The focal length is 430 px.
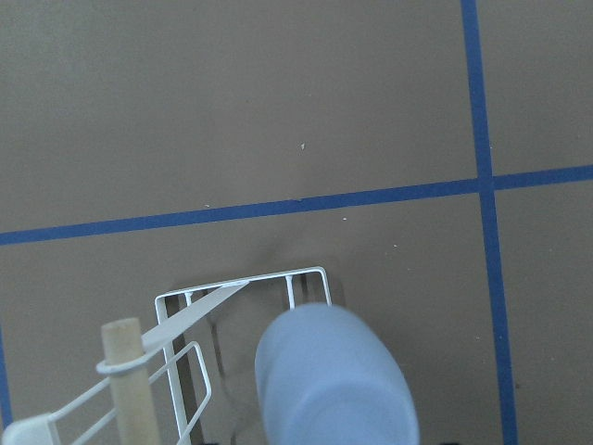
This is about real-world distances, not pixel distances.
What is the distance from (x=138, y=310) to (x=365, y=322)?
0.178m

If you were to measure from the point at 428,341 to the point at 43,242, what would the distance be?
1.032 ft

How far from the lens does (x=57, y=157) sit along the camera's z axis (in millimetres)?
349

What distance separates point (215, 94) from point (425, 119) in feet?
0.516

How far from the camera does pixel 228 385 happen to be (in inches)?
13.12

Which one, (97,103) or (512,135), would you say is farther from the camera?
(97,103)

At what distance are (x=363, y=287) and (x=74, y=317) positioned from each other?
0.235m

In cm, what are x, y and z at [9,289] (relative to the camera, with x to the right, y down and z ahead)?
(-24.0, 5.5, 35.9)

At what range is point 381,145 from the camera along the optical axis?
31.1 centimetres

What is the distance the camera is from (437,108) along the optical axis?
30.5 cm

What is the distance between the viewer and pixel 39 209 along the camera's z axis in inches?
13.87

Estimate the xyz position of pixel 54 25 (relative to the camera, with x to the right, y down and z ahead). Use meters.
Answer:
(-0.195, -0.160, 0.345)

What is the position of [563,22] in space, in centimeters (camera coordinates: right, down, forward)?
(18.2, -13.7, 29.1)

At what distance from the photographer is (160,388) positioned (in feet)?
1.120

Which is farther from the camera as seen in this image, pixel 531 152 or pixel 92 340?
pixel 92 340

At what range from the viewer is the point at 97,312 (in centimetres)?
34.8

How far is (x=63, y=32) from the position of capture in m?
0.344

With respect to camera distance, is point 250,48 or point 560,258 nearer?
point 560,258

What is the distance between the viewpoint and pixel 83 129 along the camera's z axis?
13.56 inches

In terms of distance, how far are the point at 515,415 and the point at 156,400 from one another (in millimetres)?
270

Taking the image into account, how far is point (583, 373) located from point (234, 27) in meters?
0.353
